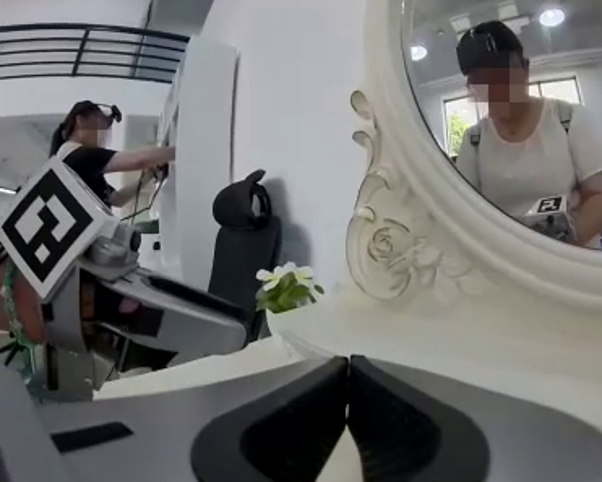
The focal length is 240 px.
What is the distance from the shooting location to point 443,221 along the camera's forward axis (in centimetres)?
23.6

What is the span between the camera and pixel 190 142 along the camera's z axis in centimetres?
104.1

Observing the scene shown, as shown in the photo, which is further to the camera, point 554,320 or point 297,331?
point 297,331

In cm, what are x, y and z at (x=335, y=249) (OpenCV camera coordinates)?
(7.7, 1.9, 55.7)

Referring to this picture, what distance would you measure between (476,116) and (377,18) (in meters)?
0.214

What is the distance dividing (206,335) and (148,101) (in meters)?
3.640

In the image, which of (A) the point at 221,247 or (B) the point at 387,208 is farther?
(A) the point at 221,247

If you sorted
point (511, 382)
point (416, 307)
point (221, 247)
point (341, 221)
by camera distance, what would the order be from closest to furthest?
point (511, 382) < point (416, 307) < point (341, 221) < point (221, 247)

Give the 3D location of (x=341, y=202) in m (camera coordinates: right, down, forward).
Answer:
(0.089, -0.087, 0.536)

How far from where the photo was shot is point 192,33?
9.960ft

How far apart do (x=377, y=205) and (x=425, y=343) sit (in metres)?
0.191

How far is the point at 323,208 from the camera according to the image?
587mm

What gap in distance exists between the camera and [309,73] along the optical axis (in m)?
0.613

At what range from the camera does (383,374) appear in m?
0.084

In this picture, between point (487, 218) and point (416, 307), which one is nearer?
point (487, 218)

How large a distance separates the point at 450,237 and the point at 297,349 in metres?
0.216

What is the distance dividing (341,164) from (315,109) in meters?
0.192

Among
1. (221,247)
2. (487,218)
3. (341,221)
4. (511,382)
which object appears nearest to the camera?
(511,382)

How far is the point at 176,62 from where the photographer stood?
298.1 centimetres

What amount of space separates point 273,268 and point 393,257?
359 mm

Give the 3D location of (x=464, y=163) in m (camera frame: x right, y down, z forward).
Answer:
(0.182, -0.090, 0.230)

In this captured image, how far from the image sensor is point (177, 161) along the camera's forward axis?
1.019 metres

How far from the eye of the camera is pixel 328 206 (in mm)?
571
